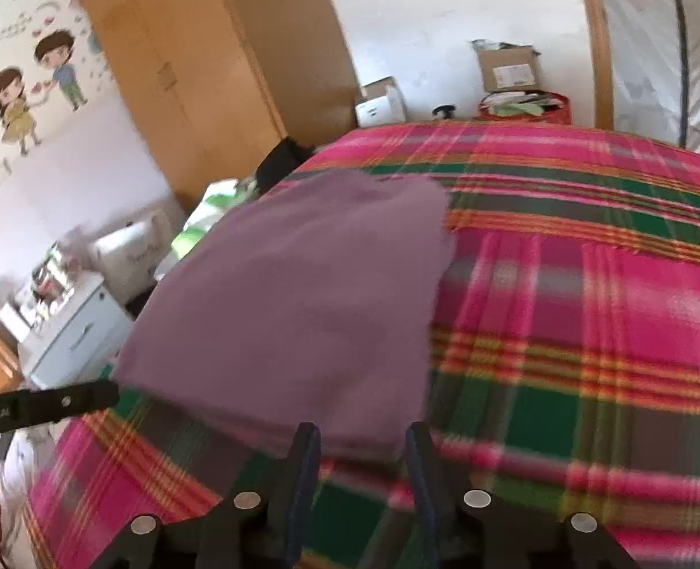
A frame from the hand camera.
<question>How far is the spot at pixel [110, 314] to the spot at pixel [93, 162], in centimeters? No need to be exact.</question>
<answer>~78 centimeters.</answer>
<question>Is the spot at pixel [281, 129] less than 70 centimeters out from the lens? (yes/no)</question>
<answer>No.</answer>
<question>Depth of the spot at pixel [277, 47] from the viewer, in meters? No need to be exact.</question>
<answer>~0.96 meters.</answer>
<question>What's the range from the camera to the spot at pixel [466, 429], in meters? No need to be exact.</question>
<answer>~0.15 meters.</answer>
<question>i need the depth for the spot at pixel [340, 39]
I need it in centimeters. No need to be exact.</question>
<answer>~121 centimeters.</answer>
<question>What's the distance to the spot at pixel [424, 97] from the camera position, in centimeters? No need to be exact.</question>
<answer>~128 centimeters.</answer>
